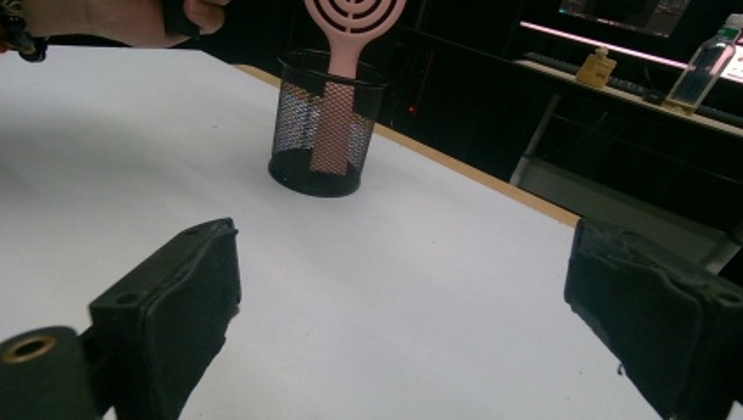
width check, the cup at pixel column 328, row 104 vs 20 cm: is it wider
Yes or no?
No.
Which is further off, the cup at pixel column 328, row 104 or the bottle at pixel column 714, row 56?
The bottle.
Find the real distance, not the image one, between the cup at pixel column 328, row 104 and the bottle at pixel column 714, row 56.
1223 mm.
